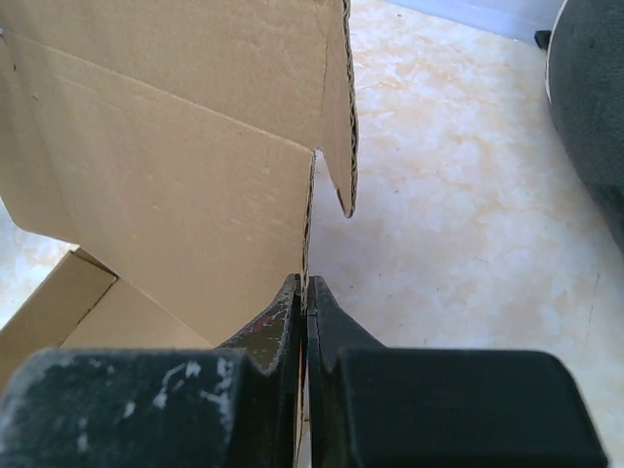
Q1. From the camera, how far is the point at (x=344, y=144)?
A1. Depth: 12.2 cm.

Q2. What's the z-distance of the point at (x=545, y=319) from the camera?
A2. Roughly 32.3 cm.

Q3. which is deeper the point at (x=336, y=141) or the point at (x=381, y=273)
A3. the point at (x=381, y=273)

Q4. The point at (x=545, y=319) from the point at (x=541, y=248), distance?
A4. Roughly 6.5 cm.

